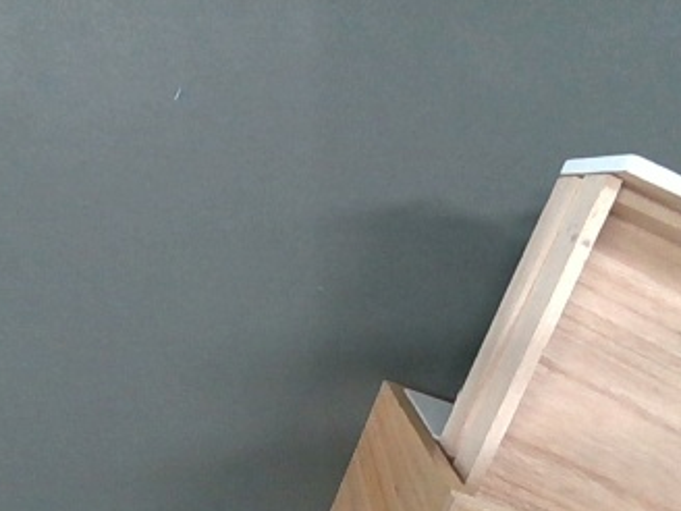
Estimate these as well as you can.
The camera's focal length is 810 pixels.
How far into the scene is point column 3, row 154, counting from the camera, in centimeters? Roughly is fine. Estimated at 55 cm.
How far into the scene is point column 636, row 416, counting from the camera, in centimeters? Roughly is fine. Estimated at 50 cm.
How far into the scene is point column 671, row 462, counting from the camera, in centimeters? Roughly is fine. Estimated at 50 cm.
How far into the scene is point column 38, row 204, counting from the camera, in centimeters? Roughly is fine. Estimated at 56 cm.
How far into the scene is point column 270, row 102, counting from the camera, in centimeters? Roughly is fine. Estimated at 57 cm.
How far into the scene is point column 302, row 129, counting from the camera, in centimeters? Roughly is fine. Estimated at 58 cm.
